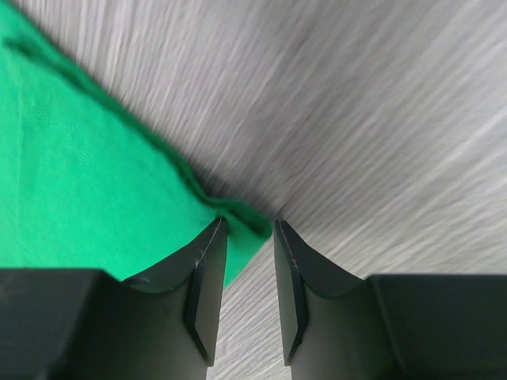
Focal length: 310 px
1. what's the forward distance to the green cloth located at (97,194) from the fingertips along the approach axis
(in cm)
Measured along the approach axis, the fingertips are short of the green cloth located at (97,194) by 3.8 centimeters.
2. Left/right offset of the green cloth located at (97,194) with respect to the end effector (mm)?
Compared with the fingertips, the green cloth located at (97,194) sits off to the side by 95 millimeters left.
